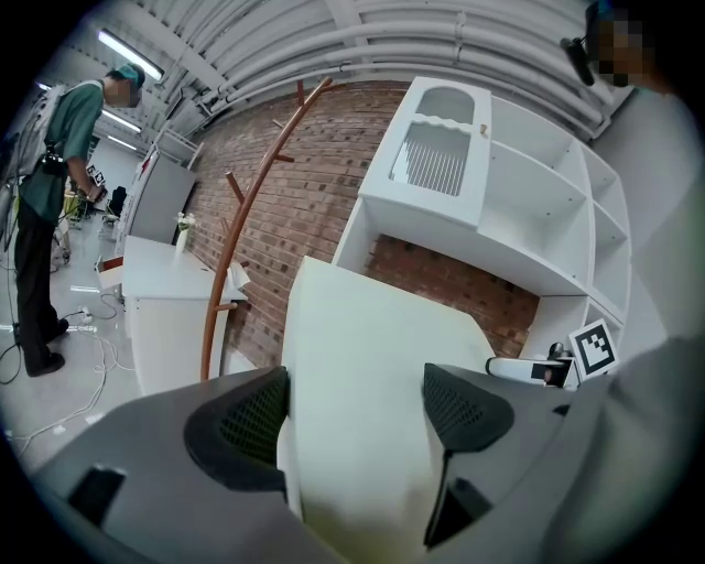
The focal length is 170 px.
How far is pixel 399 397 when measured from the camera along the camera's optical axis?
0.09 meters

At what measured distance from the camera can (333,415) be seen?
0.208ft

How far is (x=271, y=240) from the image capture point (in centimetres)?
86.5

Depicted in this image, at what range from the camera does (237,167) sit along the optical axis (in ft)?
3.48

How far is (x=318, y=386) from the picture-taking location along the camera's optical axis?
0.07m

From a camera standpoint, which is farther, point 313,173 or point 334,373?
point 313,173

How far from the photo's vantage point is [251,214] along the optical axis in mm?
935

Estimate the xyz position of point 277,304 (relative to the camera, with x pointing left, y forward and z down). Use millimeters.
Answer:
(412, 823, 105)

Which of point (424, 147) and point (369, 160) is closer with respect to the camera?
point (424, 147)

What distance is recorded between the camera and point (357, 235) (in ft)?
1.53

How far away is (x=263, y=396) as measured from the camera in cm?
5.9

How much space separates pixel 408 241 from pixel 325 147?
0.80 meters

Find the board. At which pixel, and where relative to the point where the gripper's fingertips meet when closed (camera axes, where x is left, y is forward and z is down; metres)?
(365, 373), offset (0.003, -0.023, -0.003)

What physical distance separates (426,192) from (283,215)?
78.6 centimetres

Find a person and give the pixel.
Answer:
(50, 164)

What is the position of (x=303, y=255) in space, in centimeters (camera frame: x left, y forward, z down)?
(25.9, 79.9, -14.8)

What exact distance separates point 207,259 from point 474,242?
1624mm

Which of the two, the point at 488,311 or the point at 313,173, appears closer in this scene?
the point at 488,311

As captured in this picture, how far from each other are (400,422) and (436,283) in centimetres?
63.4
